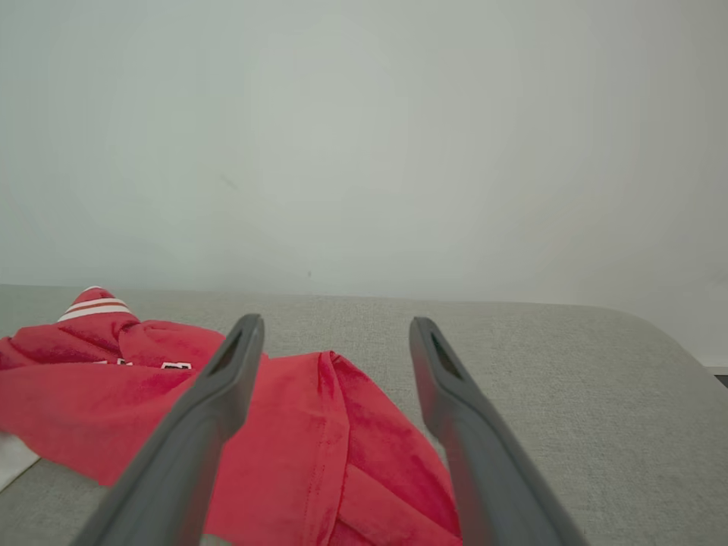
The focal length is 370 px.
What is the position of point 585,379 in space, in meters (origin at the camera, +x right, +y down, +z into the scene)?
(0.194, 0.094, 0.326)

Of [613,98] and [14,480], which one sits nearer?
[14,480]

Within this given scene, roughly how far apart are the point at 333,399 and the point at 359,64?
0.497m

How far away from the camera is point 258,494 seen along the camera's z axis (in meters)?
0.183

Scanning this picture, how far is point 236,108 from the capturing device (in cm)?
58.7

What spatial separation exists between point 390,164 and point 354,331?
0.340m

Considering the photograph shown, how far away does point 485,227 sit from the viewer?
65.3 cm

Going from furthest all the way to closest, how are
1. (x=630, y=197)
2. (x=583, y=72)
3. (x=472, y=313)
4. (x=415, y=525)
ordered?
1. (x=630, y=197)
2. (x=583, y=72)
3. (x=472, y=313)
4. (x=415, y=525)

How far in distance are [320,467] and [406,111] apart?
529 mm

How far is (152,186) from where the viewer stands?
647mm

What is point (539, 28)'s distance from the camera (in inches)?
20.78

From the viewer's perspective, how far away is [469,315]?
0.420 m

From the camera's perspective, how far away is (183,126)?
60.1 cm

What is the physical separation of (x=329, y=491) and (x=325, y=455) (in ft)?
0.074

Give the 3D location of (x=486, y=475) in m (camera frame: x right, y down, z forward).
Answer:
(0.022, 0.036, 0.064)

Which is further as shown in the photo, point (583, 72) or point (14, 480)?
point (583, 72)

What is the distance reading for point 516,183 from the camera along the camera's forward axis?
24.37 inches

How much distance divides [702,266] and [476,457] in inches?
32.59

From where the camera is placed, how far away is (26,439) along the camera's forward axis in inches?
8.34

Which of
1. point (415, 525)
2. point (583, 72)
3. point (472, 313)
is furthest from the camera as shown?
point (583, 72)

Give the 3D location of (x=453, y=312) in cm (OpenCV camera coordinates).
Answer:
(10.2, 4.6, 43.1)

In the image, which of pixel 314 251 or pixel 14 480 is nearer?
pixel 14 480

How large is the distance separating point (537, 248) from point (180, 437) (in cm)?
69.3
